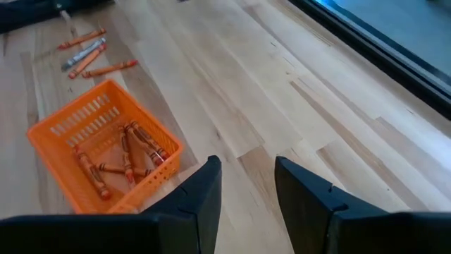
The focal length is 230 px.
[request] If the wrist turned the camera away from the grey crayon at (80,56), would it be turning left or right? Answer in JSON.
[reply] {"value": "right"}
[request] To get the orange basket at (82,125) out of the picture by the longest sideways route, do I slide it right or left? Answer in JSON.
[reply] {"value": "right"}
